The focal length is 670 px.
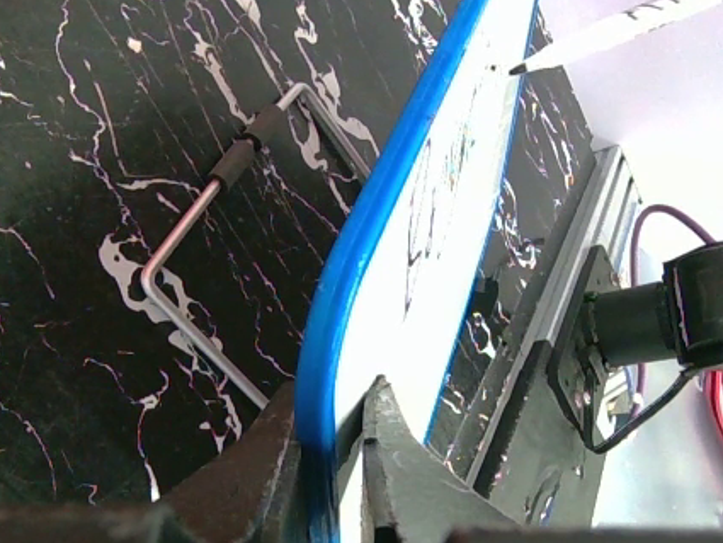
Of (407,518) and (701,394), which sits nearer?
(407,518)

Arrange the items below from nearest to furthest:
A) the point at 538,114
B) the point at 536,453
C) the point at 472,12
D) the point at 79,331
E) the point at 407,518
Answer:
the point at 407,518 → the point at 472,12 → the point at 79,331 → the point at 536,453 → the point at 538,114

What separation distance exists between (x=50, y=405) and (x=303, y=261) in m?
0.138

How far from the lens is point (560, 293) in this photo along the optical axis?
1.770 feet

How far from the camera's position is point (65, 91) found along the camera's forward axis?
0.768ft

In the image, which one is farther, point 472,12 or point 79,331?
point 79,331

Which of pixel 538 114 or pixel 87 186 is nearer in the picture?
pixel 87 186

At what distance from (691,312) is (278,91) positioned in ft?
1.106

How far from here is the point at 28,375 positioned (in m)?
0.198

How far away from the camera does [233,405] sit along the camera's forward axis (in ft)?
0.845

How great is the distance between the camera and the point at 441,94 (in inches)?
5.50

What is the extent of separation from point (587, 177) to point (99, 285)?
1.916 feet

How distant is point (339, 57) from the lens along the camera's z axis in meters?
0.376

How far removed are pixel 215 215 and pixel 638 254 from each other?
606mm

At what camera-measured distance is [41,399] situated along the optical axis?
199mm

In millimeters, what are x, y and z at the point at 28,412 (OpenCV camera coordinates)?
(-102, 43, 195)

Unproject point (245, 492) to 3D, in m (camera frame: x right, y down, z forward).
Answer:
(-0.015, 0.029, 0.084)

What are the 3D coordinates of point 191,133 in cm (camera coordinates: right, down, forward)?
(-7.0, -5.7, 27.6)

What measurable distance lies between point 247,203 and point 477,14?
0.152 metres

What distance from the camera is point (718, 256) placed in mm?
478

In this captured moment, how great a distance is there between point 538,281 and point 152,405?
36.8 cm

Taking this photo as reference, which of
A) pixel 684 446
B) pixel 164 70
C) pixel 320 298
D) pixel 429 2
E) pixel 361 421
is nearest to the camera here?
pixel 320 298

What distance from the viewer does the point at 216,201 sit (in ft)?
0.910
